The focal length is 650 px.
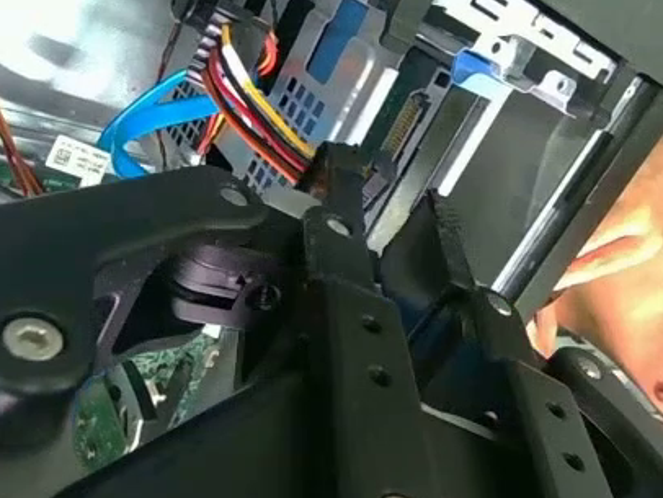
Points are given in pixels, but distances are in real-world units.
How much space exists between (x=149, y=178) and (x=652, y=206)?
49.0cm

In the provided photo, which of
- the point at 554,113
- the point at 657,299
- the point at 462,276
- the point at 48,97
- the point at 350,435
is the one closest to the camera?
the point at 350,435

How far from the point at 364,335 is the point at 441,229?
59 mm

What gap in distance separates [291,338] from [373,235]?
119 mm

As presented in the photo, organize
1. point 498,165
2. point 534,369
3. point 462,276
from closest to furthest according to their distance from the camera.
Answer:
point 534,369 → point 462,276 → point 498,165

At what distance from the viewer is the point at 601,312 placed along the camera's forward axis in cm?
78.1

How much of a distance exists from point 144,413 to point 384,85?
21.4 centimetres

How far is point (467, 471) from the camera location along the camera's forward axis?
0.272ft

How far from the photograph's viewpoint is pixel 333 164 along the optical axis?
142 millimetres

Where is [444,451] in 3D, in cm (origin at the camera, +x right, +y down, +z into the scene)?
(1.5, 2.6, 8.4)

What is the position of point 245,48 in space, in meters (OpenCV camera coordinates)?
(-0.024, -0.056, 0.179)

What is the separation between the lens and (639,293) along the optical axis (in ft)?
2.42

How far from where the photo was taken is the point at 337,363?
80 mm

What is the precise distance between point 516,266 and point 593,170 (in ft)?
0.14

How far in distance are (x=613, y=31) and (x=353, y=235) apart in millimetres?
115

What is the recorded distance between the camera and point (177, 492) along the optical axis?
63mm

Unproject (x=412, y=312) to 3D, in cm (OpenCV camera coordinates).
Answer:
(1.6, 1.3, 13.1)

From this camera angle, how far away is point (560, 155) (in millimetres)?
228

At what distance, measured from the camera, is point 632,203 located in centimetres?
49.2

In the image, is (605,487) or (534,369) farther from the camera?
(534,369)

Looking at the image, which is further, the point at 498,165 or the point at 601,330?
the point at 601,330

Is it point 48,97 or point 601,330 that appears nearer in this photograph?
point 48,97

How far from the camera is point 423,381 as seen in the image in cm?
12.4
